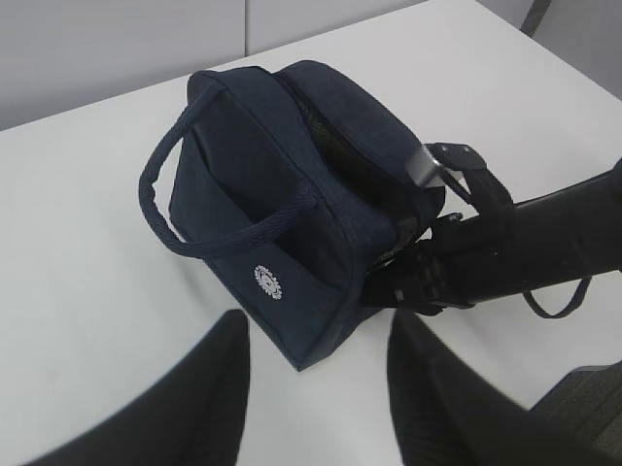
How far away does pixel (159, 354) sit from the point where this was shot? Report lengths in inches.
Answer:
Depth: 16.6 inches.
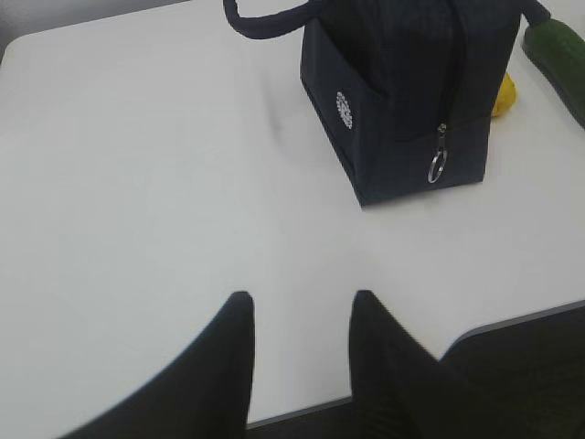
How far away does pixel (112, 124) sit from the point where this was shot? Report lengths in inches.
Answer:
Depth: 21.0 inches.
